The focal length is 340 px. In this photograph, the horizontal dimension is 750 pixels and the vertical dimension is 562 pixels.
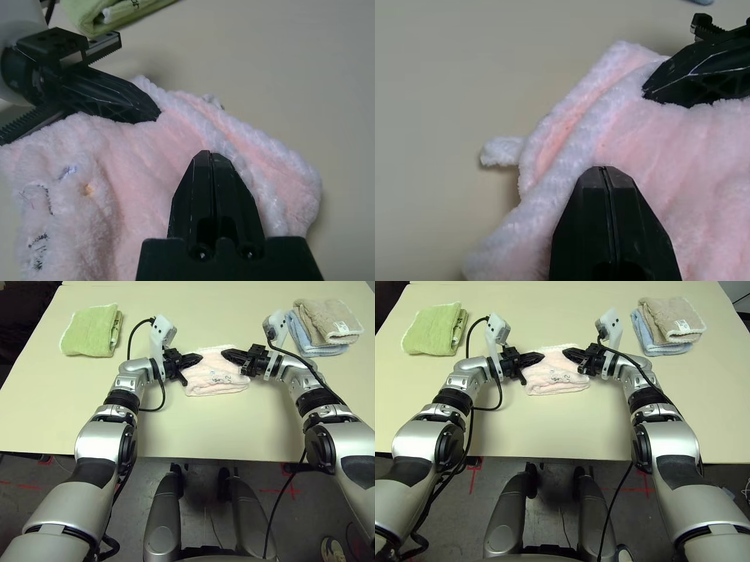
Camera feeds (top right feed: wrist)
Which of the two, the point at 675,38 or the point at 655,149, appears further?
the point at 675,38

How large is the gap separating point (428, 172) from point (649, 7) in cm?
26.0

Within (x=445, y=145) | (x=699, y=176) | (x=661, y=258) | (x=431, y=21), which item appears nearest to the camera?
(x=661, y=258)

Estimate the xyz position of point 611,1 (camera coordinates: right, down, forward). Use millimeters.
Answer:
(45, -126, 308)

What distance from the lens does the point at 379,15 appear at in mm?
226

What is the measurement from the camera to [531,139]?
0.430ft

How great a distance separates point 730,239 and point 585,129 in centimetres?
6.1

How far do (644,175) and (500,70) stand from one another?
0.404ft

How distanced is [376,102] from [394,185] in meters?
0.055

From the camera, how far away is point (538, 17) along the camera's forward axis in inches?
10.32

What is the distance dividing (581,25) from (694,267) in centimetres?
21.6

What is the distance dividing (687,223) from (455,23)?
0.205 metres

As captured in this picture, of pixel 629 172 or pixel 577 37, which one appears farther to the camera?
pixel 577 37

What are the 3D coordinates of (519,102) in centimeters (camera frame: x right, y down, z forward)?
(-2.3, -2.1, 18.7)

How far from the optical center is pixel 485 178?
147 mm

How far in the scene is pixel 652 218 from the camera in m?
0.091

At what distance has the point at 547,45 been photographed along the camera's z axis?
0.235m

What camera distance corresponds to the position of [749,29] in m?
0.179

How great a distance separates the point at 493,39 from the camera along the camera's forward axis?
8.99 inches

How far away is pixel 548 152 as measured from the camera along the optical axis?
12.7 cm

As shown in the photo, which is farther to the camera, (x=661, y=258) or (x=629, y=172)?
(x=629, y=172)

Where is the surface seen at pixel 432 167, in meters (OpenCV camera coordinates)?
(-0.056, 0.012, 0.147)

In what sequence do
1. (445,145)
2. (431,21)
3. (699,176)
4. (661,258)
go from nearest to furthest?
(661,258) → (699,176) → (445,145) → (431,21)
